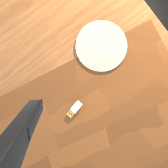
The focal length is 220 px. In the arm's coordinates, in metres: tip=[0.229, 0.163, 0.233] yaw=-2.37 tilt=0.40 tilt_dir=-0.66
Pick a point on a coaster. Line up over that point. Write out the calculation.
Coaster: at (101, 45)
Spot straight below the gripper: (109, 82)
Gap right in the picture: about -0.017 m
Gap up in the picture: about 0.070 m
Picture right, in the arm's axes = (cos(yaw), sin(yaw)) = (cos(-2.37), sin(-2.37)) = (-0.717, -0.697)
Picture up, in the arm's axes = (-sin(yaw), cos(yaw)) = (0.697, -0.717)
Move = gap right * picture right + gap up * picture up = -0.017 * (-0.717, -0.697) + 0.070 * (0.697, -0.717) = (0.061, -0.038) m
Target = tip + move = (0.229, 0.163) + (0.061, -0.038) = (0.290, 0.125) m
Length of the move = sqrt(0.061^2 + (-0.038)^2) = 0.072 m
Lined up to begin with (within 0.02 m)? 0.072 >= 0.02, so no
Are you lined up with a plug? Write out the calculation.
Plug: at (74, 108)
Spot straight below the gripper: (109, 82)
Gap right in the picture: about -0.066 m
Gap up in the picture: about -0.050 m
Picture right, in the arm's axes = (cos(yaw), sin(yaw)) = (cos(-2.37), sin(-2.37)) = (-0.717, -0.697)
Picture up, in the arm's axes = (-sin(yaw), cos(yaw)) = (0.697, -0.717)
Move = gap right * picture right + gap up * picture up = -0.066 * (-0.717, -0.697) + (-0.050) * (0.697, -0.717) = (0.012, 0.082) m
Target = tip + move = (0.229, 0.163) + (0.012, 0.082) = (0.241, 0.245) m
Length of the move = sqrt(0.012^2 + 0.082^2) = 0.083 m
Lined up (within 0.02 m)? 0.083 >= 0.02, so no
